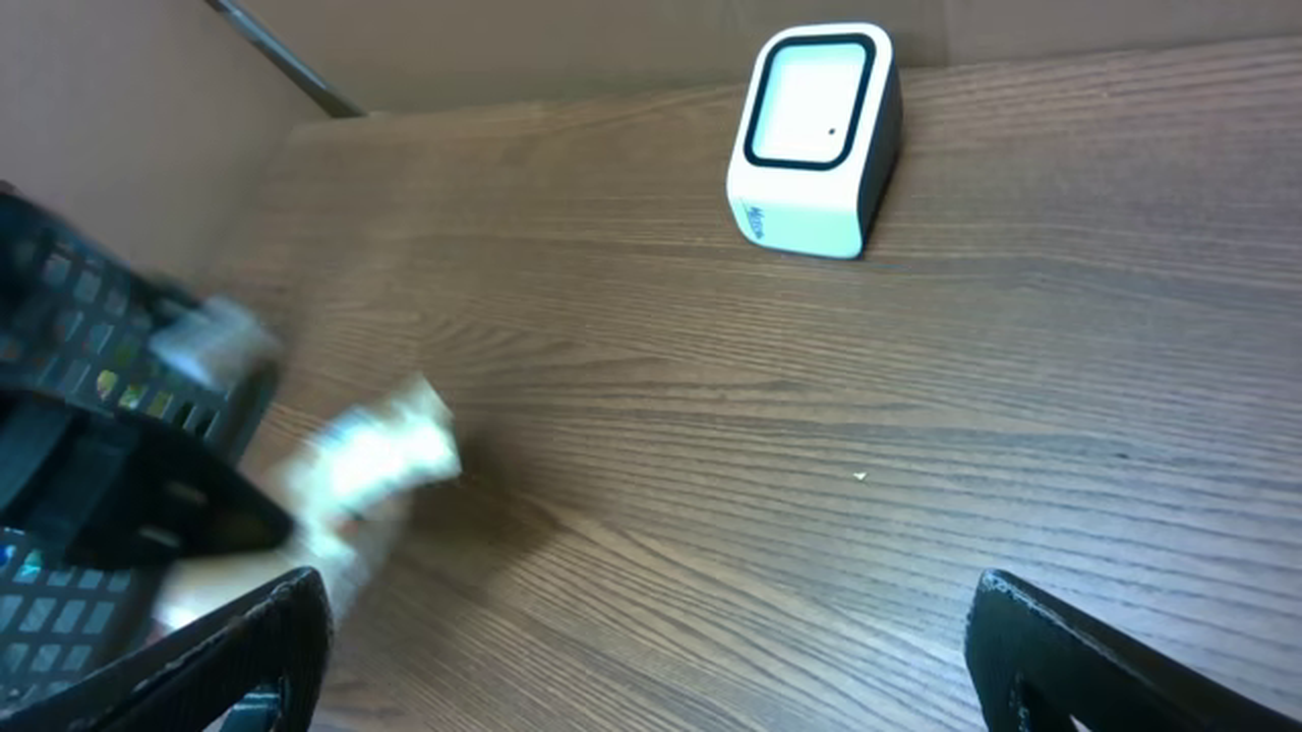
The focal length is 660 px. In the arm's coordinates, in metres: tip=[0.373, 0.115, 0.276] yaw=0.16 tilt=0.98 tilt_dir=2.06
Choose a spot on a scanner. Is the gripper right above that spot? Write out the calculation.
Scanner: pixel (816, 139)
Where the gripper would land: (896, 677)
Gap right in the picture ≈ 0.008 m (as if seen from straight overhead; perspective puts the point's pixel left of the landing spot)
Gap up in the picture ≈ 0.294 m
Picture right, in the arm's axes = (cos(yaw), sin(yaw)) = (cos(0.16), sin(0.16)) = (0.987, 0.159)
Picture up, in the arm's axes = (-sin(yaw), cos(yaw)) = (-0.159, 0.987)
Move = gap right × picture right + gap up × picture up = 0.008 × (0.987, 0.159) + 0.294 × (-0.159, 0.987) = (-0.039, 0.291) m
Target = tip + move = (0.373, 0.115) + (-0.039, 0.291) = (0.334, 0.406) m
Distance to move = √((-0.039)² + 0.291²) = 0.294 m
Lined up (within 0.02 m)? 0.294 ≥ 0.02, so no
